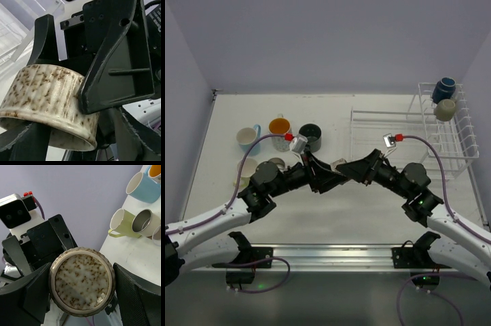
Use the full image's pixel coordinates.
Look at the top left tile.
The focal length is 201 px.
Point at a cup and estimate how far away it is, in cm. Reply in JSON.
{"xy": [45, 103], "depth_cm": 12.1}
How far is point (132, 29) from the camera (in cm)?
16.6
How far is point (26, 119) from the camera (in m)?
0.116
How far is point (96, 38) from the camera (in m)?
0.195
